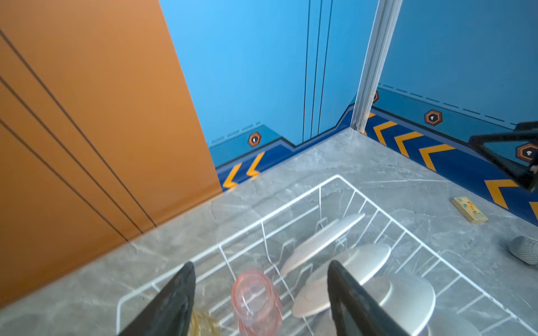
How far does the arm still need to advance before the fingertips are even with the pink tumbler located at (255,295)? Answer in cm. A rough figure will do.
around 10 cm
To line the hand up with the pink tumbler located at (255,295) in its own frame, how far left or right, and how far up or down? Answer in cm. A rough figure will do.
left by 1 cm, down by 19 cm
